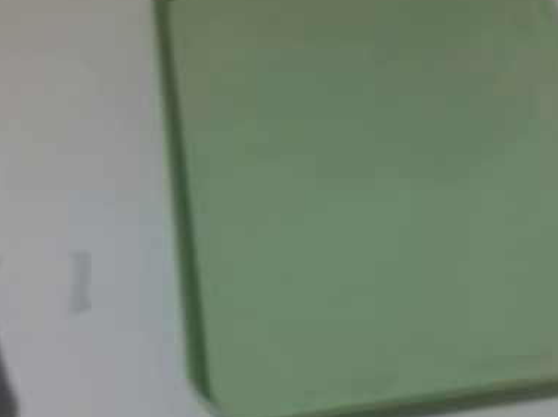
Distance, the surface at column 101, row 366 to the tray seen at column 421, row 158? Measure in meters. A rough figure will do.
roughly 0.21 m

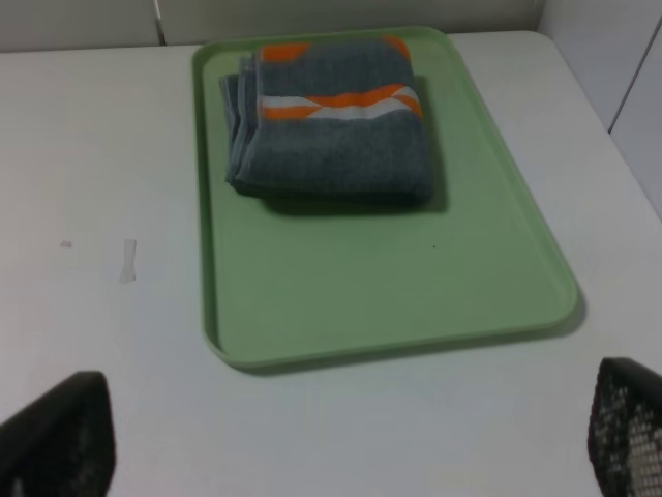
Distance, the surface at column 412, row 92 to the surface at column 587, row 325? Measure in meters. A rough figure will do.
roughly 0.23 m

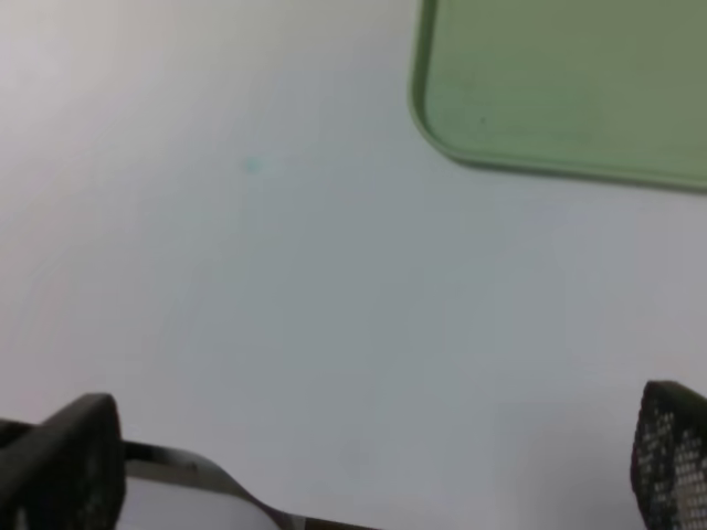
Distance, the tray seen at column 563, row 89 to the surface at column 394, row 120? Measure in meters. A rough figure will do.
roughly 0.08 m

